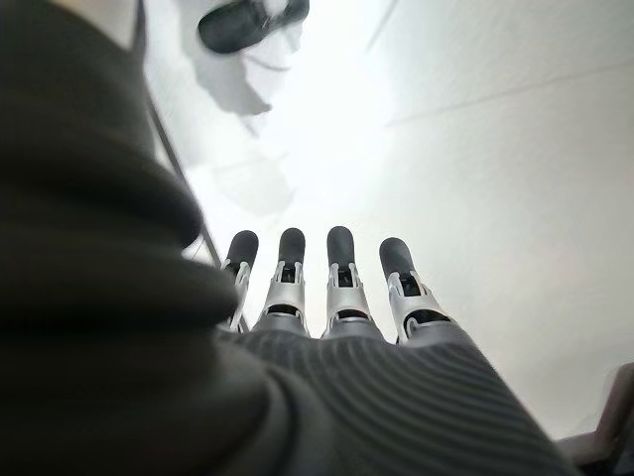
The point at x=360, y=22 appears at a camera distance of 47.5 centimetres.
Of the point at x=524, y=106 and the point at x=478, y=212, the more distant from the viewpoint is the point at x=478, y=212.
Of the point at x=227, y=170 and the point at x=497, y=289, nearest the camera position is the point at x=227, y=170.
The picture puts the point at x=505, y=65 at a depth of 50.6 centimetres.
